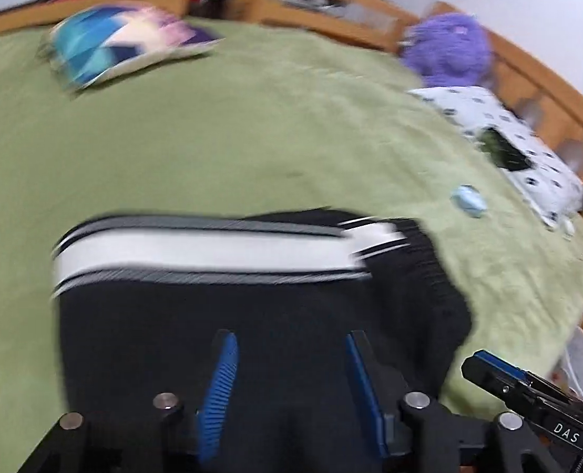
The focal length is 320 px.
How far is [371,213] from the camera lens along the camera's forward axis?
43.2cm

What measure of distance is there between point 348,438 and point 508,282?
0.41 metres

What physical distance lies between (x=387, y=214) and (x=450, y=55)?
40.86 inches

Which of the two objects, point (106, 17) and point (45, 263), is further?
point (106, 17)

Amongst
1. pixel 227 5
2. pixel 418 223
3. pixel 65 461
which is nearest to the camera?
pixel 65 461

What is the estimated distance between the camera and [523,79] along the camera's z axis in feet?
3.08

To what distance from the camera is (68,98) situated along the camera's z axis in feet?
1.38

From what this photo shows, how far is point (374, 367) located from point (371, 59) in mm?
1300

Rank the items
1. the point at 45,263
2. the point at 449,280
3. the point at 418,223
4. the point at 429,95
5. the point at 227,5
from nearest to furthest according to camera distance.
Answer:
the point at 45,263 < the point at 449,280 < the point at 418,223 < the point at 429,95 < the point at 227,5

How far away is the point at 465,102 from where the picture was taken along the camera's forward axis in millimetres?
945

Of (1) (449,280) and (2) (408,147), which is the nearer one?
(1) (449,280)

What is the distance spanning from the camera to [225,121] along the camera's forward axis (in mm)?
484

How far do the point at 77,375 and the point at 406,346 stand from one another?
0.27 metres

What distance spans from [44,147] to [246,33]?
741 mm

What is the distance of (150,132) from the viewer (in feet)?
1.35

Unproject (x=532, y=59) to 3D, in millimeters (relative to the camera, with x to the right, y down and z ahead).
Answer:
(946, -725, 869)

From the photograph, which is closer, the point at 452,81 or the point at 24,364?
the point at 24,364

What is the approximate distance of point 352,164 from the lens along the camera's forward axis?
1.668ft

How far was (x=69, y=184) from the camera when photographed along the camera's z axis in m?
0.31

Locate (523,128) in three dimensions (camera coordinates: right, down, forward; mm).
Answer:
(894, -436, 969)

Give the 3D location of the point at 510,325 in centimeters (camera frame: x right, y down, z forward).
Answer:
(31.4, 12.2, 37.3)

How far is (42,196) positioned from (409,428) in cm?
39.5

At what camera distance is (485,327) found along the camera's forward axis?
0.35m
